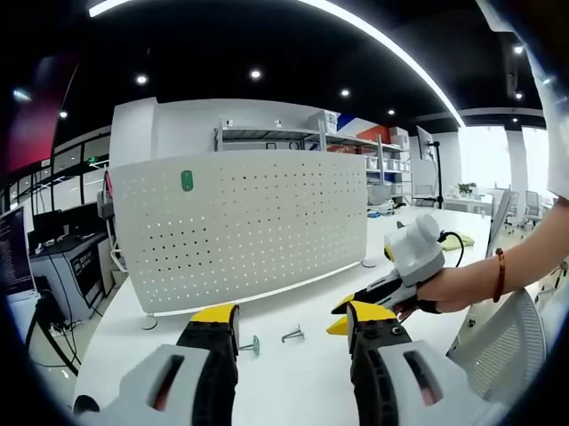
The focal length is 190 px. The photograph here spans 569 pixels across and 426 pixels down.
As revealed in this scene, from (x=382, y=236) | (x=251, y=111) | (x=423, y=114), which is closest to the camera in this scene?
(x=382, y=236)

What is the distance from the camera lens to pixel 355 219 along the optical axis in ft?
1.898

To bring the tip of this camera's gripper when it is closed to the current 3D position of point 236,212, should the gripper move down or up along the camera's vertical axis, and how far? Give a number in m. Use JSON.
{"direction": "up", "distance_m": 0.061}

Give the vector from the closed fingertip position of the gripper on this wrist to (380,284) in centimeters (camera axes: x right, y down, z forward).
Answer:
(14.0, 5.2, 12.4)

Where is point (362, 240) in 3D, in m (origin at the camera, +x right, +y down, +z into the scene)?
(0.250, 0.079, 0.609)

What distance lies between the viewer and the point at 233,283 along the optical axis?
0.427m

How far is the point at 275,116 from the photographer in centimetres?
289.3

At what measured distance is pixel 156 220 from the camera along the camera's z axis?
331mm

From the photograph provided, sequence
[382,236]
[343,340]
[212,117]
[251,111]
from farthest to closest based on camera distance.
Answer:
[251,111] → [212,117] → [382,236] → [343,340]

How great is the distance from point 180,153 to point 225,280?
2.588 meters

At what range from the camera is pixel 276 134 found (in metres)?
2.578

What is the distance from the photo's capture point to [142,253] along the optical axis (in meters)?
0.321

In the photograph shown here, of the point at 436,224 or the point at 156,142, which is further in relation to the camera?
the point at 156,142

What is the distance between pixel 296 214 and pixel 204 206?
0.740 ft

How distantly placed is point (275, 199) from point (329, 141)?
308.1 cm

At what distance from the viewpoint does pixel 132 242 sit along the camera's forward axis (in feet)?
1.008

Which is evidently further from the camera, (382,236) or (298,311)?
(382,236)

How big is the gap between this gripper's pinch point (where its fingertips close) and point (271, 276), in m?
0.365

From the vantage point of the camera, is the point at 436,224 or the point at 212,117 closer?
the point at 436,224

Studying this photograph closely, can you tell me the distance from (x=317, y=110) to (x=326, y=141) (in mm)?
794

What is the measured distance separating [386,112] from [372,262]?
4623mm

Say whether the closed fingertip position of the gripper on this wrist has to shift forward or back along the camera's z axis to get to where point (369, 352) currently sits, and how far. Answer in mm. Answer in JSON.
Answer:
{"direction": "back", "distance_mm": 73}

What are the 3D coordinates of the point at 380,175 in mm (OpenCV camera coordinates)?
(1888, -873, 3526)

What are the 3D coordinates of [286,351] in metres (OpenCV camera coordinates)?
(-0.005, 0.241, 0.274)

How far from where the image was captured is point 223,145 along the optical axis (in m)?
2.581

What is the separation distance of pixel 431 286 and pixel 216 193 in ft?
1.378

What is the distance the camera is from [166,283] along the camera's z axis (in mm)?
352
